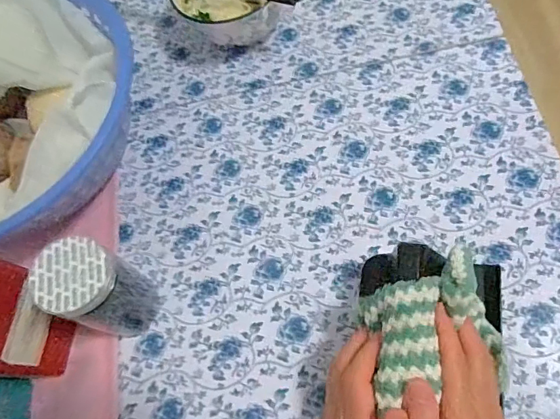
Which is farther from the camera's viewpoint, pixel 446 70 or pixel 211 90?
pixel 211 90

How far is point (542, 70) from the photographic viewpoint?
112.1cm

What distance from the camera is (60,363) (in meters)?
0.43

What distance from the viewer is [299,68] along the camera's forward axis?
0.52m

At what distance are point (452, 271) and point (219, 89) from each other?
1.108ft

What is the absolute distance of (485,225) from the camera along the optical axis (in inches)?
16.16

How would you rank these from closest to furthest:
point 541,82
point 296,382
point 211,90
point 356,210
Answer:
point 296,382
point 356,210
point 211,90
point 541,82

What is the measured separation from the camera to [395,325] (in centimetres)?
30.6

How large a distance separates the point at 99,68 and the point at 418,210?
34.9cm

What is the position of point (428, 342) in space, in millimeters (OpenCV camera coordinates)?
(100, 88, 297)

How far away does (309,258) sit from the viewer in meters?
0.43

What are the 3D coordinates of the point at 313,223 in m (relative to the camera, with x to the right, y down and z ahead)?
(0.034, 0.014, 0.440)

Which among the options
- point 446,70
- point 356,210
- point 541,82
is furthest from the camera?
point 541,82

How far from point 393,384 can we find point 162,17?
0.53 metres

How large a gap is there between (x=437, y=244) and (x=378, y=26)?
0.911 feet

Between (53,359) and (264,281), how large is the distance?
8.02 inches

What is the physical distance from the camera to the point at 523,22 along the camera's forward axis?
118.8 cm

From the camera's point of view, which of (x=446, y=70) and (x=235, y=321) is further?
(x=446, y=70)

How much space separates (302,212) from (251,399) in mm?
175

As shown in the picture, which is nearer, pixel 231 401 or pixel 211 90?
pixel 231 401

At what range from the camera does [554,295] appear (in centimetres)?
37.7

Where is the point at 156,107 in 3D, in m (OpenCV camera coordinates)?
(-0.145, -0.121, 0.534)

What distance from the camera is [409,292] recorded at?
12.11 inches
